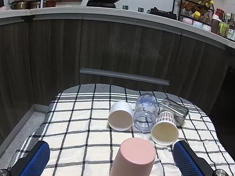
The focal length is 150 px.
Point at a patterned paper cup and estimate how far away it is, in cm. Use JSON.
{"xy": [164, 129], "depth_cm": 36.3}
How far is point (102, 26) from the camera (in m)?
0.795
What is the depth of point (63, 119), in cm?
42.1
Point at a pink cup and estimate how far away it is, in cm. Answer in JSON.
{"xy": [131, 168], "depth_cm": 20.1}
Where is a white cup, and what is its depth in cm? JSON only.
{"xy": [120, 115], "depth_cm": 39.1}
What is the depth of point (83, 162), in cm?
30.4
